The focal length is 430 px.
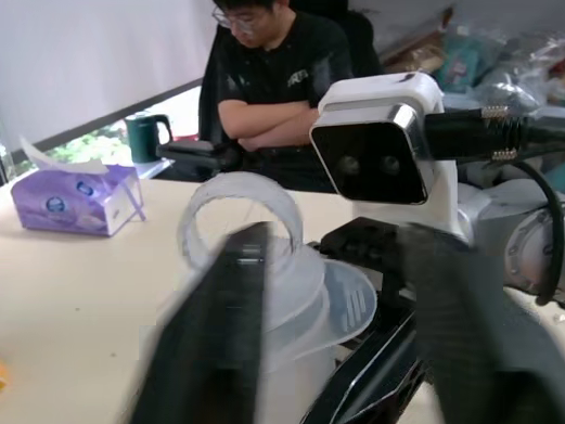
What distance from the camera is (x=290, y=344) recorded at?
9.9cm

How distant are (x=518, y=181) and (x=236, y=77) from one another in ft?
3.259

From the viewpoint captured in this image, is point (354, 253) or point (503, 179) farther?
point (503, 179)

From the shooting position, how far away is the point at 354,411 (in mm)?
98

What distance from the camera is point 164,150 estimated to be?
47.99 inches

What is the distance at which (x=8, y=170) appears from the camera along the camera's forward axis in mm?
996

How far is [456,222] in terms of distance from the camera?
185mm

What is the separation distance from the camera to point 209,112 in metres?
1.274

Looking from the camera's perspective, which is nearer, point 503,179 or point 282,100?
point 503,179

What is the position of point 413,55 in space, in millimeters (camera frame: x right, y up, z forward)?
(441, 527, 1415)

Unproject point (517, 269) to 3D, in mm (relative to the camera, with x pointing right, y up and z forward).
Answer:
(131, -32, 233)

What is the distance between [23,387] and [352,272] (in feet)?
1.139

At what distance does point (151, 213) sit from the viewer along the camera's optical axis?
2.020 feet

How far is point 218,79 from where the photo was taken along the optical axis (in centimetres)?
119.3

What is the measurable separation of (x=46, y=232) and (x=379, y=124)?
537 millimetres

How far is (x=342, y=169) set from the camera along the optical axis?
0.595ft

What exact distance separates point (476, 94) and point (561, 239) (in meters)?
1.308

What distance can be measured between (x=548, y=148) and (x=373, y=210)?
0.074 meters

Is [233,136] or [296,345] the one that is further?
[233,136]

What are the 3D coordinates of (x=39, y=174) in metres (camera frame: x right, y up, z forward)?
(-0.313, 0.049, 0.553)

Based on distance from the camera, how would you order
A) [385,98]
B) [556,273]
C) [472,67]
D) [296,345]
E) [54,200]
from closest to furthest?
1. [296,345]
2. [385,98]
3. [556,273]
4. [54,200]
5. [472,67]

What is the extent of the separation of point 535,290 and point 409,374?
0.549 feet

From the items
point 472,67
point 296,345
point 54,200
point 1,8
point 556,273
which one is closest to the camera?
point 296,345
